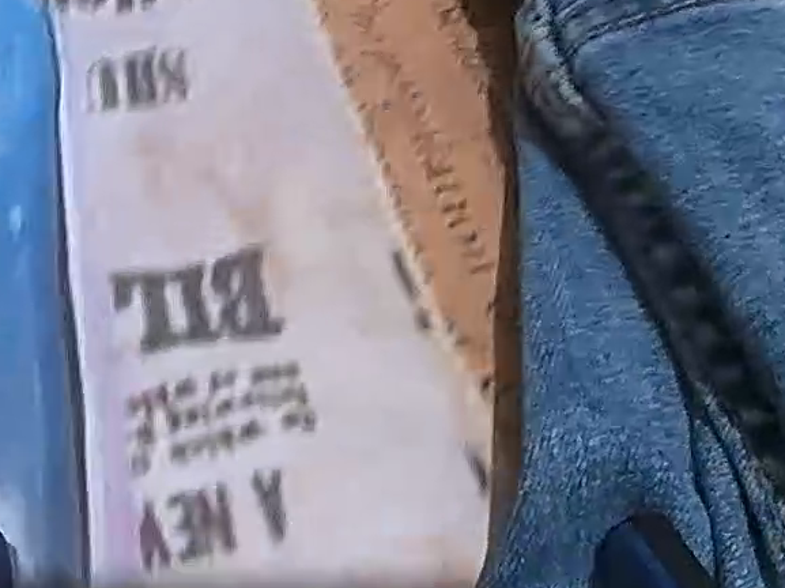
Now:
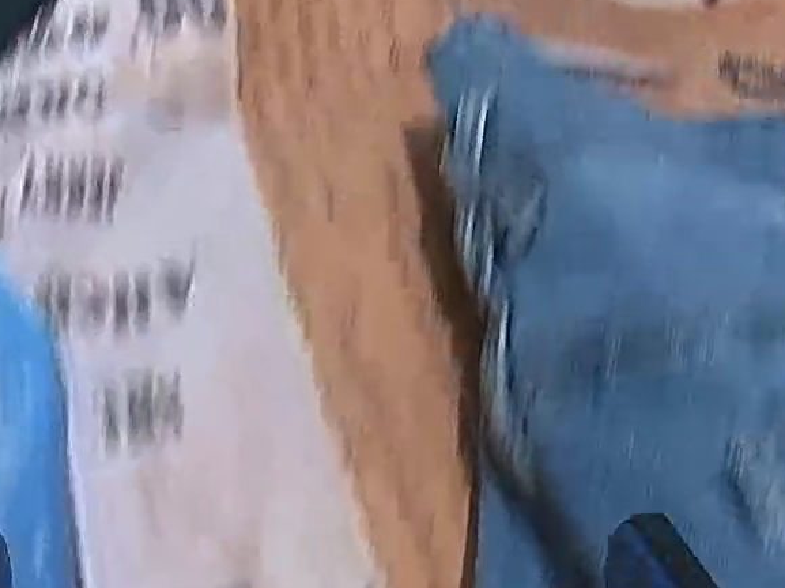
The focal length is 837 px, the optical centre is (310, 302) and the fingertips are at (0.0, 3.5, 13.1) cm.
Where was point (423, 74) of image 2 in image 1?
out of view
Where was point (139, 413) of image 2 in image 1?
[140, 81]
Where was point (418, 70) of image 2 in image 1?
out of view
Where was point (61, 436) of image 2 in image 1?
[52, 105]
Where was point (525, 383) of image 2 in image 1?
[568, 32]
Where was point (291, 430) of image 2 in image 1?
[307, 102]
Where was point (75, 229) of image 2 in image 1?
out of view
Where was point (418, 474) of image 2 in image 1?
[447, 152]
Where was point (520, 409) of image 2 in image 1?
[563, 50]
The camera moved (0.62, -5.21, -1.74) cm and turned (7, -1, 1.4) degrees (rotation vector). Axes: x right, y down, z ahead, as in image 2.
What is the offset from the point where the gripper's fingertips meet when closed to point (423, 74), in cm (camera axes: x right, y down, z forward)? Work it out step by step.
Match in image 1: out of view, so can't triangulate
Depth by eye ≈ 29.5 cm
Right of the camera ≈ 4.1 cm
Down from the camera ≈ -8.3 cm
From the fingertips = (right, down, depth) - fingertips = (4.1, -8.3, 29.5) - (0.0, 3.5, 13.1) = (4.1, -11.8, 16.4) cm
Would the fingertips close on that exact spot? no
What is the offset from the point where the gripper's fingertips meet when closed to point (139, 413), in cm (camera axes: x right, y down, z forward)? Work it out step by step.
Match in image 1: (140, 81)
Lens distortion: small
With the camera's turn undone = (140, 81) rotated by (-7, 1, -1.4) degrees = (155, 192)
Parallax in y = 192 - 413 = -221 px
Pixels from centre = 192 - 302 = -110 px
Depth = (focal length × move down - pixels from centre × move ahead) / parallax = (837 × (-5.21) - (-110) × (-1.74)) / (-221) = (-4360.77 - 191.4) / (-221) = -4552.17 / (-221) = 20.6 cm
Right of the camera = (x - centre x) × depth / focal length = (139 - 310) × 20.6 / 837 = -4.2 cm
Down from the camera = (y - centre y) × depth / focal length = (413 - 302) × 20.6 / 837 = 2.7 cm
From the fingertips = (right, down, depth) - fingertips = (-4.2, 2.7, 20.6) - (0.0, 3.5, 13.1) = (-4.2, -0.8, 7.5) cm
Would the fingertips close on that exact spot? no
